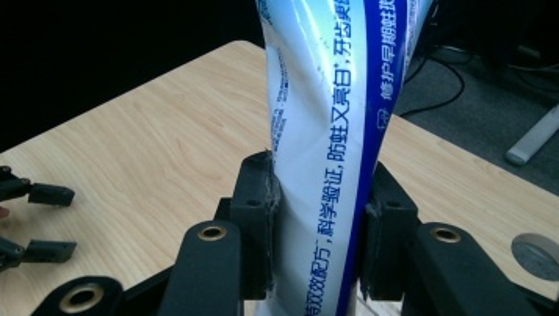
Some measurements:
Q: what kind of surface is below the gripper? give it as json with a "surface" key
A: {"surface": "light wood-look table"}
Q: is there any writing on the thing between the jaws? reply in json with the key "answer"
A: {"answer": "yes"}
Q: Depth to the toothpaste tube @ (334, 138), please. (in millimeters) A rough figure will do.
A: approx. 73 mm
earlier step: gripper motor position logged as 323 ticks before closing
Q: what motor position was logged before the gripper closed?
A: 323 ticks
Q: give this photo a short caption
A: robot gripper holding a tube
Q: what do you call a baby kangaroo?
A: a joey
